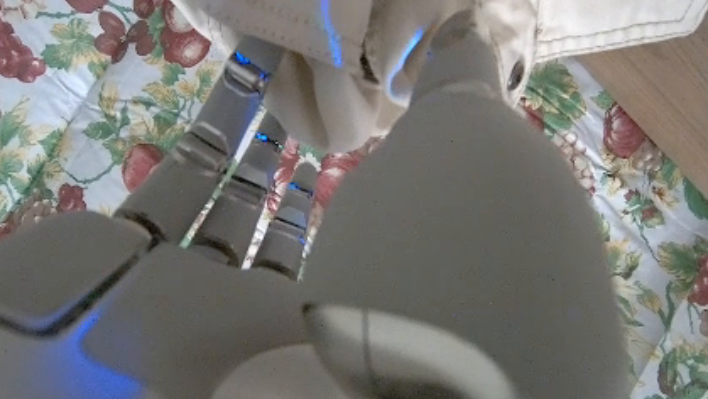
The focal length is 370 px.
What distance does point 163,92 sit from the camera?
41.8 centimetres

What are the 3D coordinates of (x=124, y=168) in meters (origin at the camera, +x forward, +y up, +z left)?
(0.411, 0.034, 0.266)

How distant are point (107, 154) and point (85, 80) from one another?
0.290ft

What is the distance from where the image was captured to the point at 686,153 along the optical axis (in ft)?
1.531

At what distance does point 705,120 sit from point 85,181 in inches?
26.56

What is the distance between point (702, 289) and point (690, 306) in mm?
25

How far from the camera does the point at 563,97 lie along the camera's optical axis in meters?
0.470

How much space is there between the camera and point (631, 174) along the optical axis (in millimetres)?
500

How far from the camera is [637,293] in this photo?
0.515 m

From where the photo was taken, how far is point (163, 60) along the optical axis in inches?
16.48

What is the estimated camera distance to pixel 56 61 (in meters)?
0.395

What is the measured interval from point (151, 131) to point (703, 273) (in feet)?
2.269

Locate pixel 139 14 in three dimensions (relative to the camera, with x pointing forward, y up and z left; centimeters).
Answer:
(41.5, 20.4, 25.7)

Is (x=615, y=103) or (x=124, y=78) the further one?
(x=615, y=103)

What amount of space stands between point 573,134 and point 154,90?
1.661 ft

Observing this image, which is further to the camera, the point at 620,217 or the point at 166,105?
the point at 620,217

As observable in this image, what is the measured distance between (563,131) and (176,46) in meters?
0.475

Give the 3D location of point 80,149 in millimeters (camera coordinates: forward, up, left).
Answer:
(413, 54, 323)

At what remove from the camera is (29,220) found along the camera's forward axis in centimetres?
41.3

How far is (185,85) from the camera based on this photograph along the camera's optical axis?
0.420 m

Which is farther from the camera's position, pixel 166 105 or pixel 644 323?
pixel 644 323
